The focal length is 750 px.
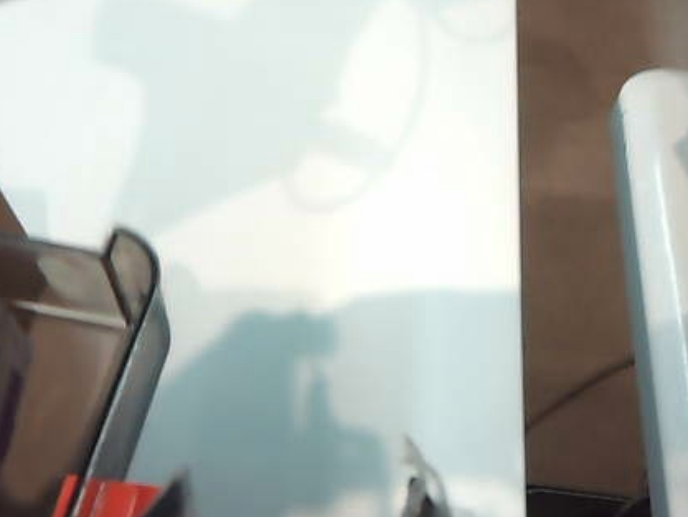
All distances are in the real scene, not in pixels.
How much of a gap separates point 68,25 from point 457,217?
0.799ft

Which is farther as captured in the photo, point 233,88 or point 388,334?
point 233,88

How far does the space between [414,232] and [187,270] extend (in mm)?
109

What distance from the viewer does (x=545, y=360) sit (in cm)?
116.4

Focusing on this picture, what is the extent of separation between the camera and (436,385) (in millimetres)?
326

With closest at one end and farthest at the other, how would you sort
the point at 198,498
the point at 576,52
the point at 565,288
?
the point at 198,498
the point at 565,288
the point at 576,52

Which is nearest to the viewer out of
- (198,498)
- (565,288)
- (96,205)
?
(198,498)

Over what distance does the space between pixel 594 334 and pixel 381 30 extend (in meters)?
0.878

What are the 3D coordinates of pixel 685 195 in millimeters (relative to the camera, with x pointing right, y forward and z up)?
(174, 376, 32)

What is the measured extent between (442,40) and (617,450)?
84.2 cm

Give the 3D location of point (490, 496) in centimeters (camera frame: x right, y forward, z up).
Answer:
(5.9, 30.4, -9.4)

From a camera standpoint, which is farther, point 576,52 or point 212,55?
point 576,52

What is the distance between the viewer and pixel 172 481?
30.2 centimetres

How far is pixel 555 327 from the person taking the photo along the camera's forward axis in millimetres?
1193

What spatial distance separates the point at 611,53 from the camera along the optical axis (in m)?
1.506

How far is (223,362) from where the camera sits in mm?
327

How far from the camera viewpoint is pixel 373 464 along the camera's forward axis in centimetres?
30.8

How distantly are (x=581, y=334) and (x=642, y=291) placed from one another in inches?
34.31

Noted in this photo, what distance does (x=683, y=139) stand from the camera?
0.392m

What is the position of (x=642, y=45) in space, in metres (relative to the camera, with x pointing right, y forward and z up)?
(0.624, 1.520, 0.444)

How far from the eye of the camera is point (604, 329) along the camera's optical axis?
3.904 feet

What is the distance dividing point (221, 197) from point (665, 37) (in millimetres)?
1447

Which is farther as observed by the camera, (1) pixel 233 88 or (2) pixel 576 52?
(2) pixel 576 52
